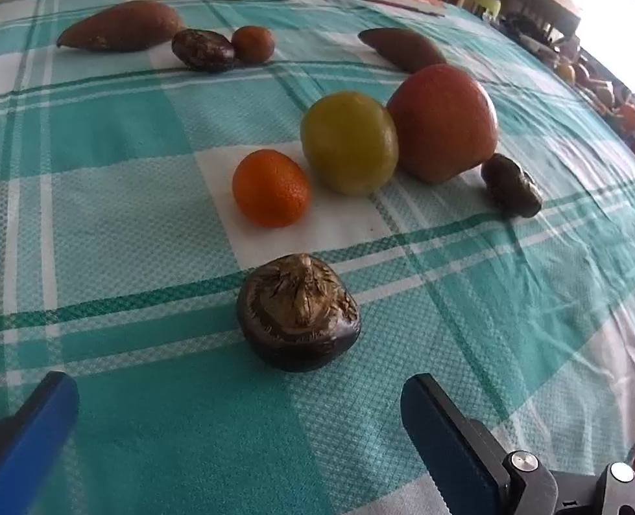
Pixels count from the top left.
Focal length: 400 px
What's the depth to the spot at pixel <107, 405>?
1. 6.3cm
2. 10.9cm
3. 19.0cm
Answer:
2
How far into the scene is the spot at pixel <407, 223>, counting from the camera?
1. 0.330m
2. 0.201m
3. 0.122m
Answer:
2
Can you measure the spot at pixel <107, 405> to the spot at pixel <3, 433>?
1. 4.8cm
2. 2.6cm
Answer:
1
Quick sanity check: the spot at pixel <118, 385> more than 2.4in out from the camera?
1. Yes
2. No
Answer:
1
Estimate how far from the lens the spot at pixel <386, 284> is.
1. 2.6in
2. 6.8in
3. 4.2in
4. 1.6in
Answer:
2
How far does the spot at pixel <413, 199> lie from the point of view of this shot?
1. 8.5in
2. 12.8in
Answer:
1
